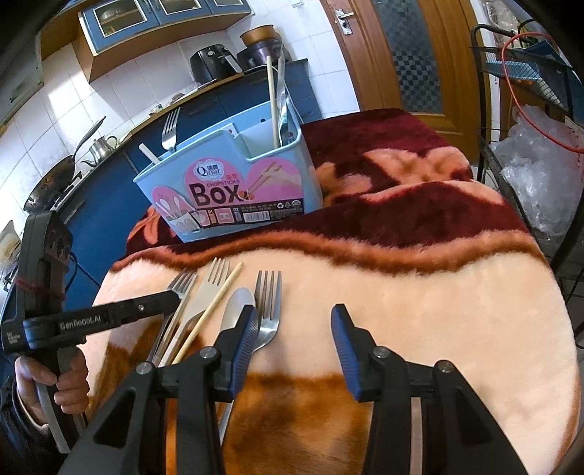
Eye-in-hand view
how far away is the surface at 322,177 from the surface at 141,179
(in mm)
208 millimetres

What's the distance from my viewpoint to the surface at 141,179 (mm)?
196 millimetres

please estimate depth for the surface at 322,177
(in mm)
250 millimetres

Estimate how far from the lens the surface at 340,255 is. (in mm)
162 millimetres

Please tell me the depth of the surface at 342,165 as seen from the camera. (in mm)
251 millimetres

